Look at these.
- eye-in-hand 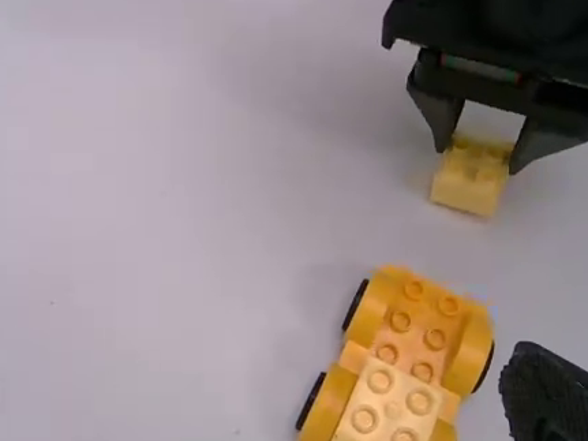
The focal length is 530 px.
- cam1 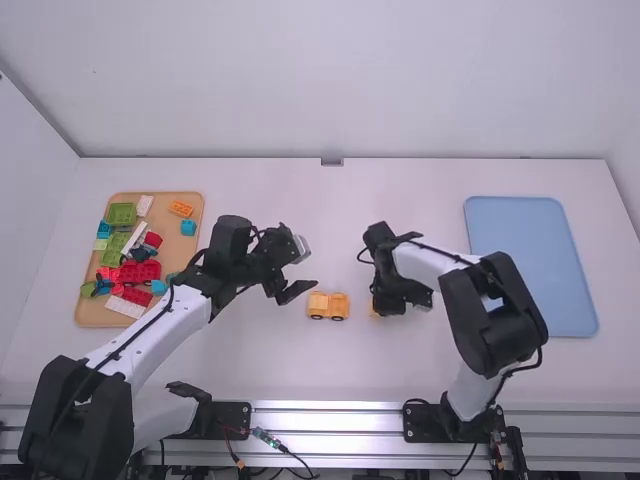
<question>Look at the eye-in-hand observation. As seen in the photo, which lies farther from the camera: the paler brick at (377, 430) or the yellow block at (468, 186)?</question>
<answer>yellow block</answer>
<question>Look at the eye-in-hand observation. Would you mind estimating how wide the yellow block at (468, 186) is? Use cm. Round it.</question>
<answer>3</answer>
